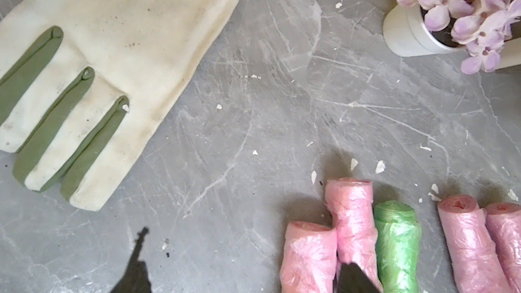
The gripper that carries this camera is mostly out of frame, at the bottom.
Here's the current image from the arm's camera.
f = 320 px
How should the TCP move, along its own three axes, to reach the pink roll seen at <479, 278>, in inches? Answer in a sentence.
Using the gripper's own axes, the move from the fingertips to the pink roll seen at <479, 278> is 8.6in right, 6.9in down and 5.0in forward.

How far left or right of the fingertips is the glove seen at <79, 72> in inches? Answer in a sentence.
Seen from the wrist camera, the glove is offset from the fingertips by 4.9in left.

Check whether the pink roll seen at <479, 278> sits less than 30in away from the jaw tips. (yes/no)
yes

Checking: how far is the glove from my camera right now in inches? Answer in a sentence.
In camera coordinates, the glove has a depth of 9.6in.

